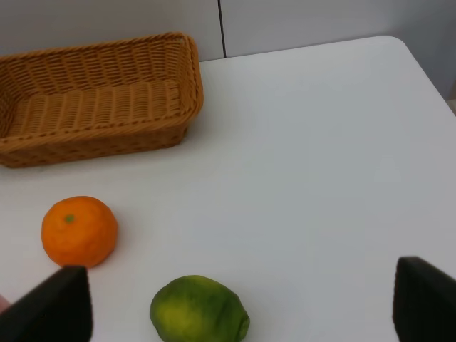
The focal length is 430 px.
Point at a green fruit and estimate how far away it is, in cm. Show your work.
Location: (200, 310)
Opposite edges: (150, 308), (244, 308)
Apparent span = 244 - 150 = 94 px
Real span ≈ 7.6 cm
Distance = focal length · real span / apparent span = 430 · 7.6 / 94 = 34.8 cm
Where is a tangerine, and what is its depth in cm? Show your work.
Location: (79, 231)
Opposite edges: (41, 229), (117, 233)
Apparent span = √((117 - 41)² + (233 - 229)²) = 76 px
Real span ≈ 7.2 cm
Distance = focal length · real span / apparent span = 430 · 7.2 / 76 = 40.7 cm
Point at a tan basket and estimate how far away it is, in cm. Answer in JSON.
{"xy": [100, 107], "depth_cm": 61.0}
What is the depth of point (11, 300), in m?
0.42
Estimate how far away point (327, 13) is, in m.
0.65
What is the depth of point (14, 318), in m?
0.09
